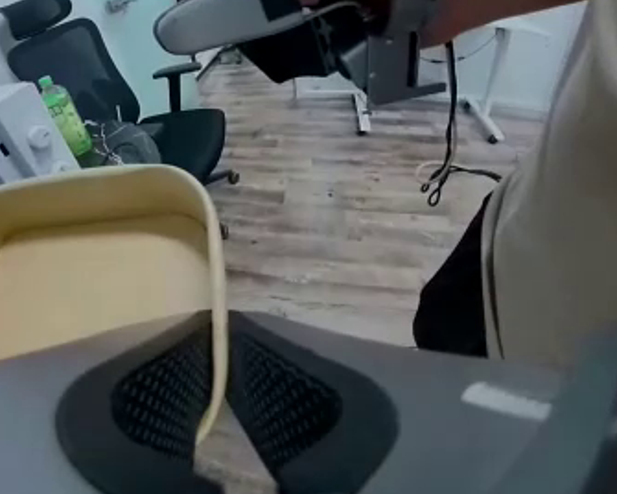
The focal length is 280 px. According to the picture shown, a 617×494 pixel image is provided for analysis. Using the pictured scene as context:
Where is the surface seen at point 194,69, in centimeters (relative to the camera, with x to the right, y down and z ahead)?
(-46.8, -77.1, 96.9)

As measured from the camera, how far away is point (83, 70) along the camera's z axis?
69.4cm

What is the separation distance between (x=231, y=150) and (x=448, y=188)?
130.2 cm

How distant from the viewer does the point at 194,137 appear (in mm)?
1008

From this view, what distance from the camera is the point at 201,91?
84.72 inches

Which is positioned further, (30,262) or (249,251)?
(249,251)

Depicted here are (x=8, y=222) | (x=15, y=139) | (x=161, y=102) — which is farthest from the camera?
(x=161, y=102)

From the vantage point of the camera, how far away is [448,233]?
1339mm

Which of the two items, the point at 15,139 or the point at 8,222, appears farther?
the point at 15,139

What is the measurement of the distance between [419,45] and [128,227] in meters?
0.201

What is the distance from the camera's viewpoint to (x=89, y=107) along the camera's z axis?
2.417 ft

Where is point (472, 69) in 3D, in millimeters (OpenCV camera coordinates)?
(1359, -1257, 1841)

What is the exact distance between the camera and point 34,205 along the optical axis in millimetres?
111

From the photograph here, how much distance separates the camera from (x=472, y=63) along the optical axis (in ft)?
5.932

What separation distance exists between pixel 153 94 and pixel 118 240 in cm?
178.1

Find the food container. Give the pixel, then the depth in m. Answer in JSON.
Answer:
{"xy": [70, 292], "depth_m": 0.125}

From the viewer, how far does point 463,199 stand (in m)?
1.465

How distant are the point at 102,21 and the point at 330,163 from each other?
1495 millimetres
